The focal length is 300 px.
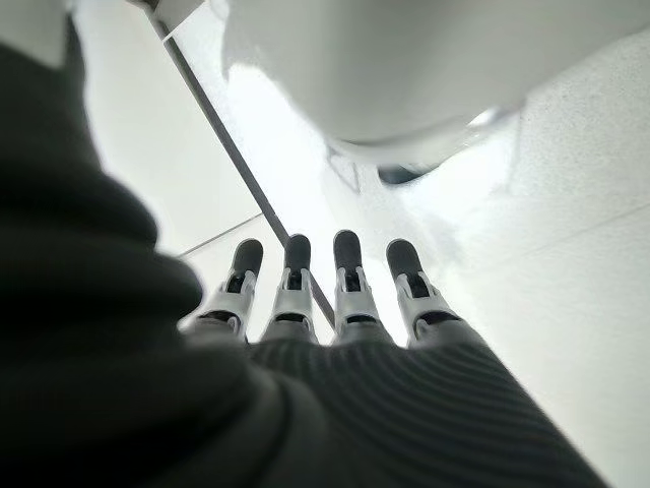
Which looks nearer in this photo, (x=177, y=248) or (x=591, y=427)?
(x=177, y=248)

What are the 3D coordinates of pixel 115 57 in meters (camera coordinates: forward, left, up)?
(0.360, 0.218, 0.226)

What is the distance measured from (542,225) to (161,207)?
553 millimetres

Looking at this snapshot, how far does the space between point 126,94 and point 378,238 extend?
16.93 inches

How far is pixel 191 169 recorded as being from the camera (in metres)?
0.399

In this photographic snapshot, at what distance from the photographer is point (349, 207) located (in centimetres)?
55.0

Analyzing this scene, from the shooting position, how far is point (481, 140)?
46.8 cm

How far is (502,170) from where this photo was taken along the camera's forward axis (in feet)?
1.539

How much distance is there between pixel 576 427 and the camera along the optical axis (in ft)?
1.723

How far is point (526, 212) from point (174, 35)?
0.656 meters

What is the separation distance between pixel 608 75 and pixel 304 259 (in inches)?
22.28

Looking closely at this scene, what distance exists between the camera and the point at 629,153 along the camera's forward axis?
16.40 inches

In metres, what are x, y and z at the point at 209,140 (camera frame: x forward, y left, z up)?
(0.462, 0.134, 0.161)

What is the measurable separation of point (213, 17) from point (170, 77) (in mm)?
191

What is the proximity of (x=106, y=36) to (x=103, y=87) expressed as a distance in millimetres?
89

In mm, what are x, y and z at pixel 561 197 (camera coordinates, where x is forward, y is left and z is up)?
(455, -403, 73)

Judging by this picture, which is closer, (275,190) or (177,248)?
(177,248)

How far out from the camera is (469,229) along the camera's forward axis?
1.653ft

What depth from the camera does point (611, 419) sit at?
50.5 centimetres

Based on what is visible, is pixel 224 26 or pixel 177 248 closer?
pixel 177 248

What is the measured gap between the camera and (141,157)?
13.17 inches
